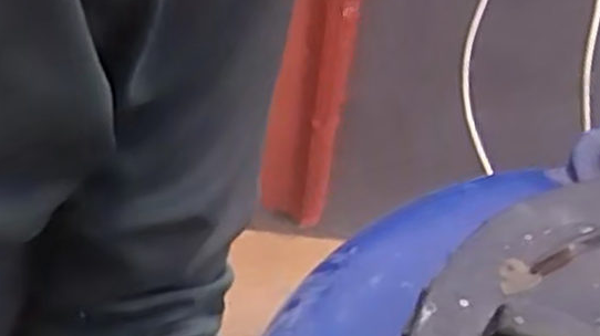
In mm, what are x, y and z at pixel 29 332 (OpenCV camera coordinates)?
(-115, 70, 397)

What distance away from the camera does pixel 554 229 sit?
0.618 meters

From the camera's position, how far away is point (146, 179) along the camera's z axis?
32.7cm

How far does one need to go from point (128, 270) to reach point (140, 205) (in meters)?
0.037

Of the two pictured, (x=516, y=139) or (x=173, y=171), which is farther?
(x=516, y=139)

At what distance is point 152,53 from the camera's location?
0.279 m

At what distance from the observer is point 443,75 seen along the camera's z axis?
1.275 metres

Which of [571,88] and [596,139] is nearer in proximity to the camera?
[596,139]

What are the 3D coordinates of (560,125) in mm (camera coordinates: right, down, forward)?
(366, -60, 1215)

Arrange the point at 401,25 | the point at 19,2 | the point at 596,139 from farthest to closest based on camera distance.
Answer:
the point at 401,25 → the point at 596,139 → the point at 19,2

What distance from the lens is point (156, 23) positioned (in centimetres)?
27.0

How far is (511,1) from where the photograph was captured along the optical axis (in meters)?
1.198

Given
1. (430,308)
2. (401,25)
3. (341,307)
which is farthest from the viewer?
(401,25)

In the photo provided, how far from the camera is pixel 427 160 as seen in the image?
4.482ft

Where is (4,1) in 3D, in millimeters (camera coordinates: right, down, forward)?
(-73, -41, 228)

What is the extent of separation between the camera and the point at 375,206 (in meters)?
1.447

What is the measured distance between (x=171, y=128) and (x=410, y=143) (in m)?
1.069

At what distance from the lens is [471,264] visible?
0.584 metres

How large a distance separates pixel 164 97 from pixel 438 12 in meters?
1.017

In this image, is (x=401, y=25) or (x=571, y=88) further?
(x=401, y=25)

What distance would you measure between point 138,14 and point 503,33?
1.017 metres

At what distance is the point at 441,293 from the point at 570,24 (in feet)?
2.337

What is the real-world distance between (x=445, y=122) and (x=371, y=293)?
0.710 metres
